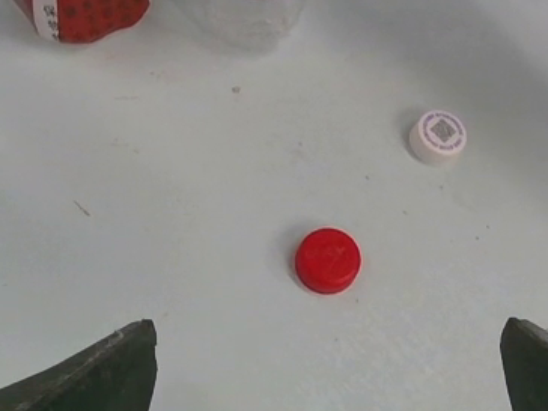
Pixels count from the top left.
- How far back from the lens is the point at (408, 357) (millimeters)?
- 274 mm
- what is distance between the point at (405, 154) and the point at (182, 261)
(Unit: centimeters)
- 13.5 cm
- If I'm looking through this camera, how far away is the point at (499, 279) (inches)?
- 11.7 in
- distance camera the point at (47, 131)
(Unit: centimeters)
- 30.9 cm
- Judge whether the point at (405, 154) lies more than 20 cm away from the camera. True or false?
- true
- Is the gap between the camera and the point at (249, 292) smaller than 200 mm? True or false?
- false
